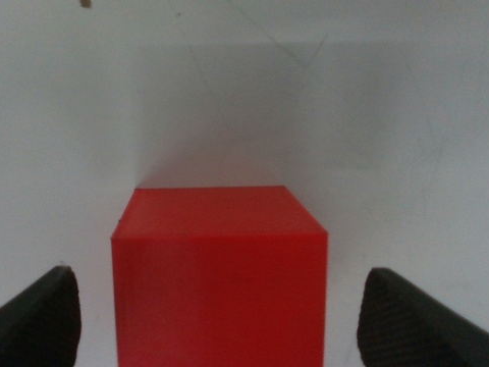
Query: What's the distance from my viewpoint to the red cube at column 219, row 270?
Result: approx. 110 mm
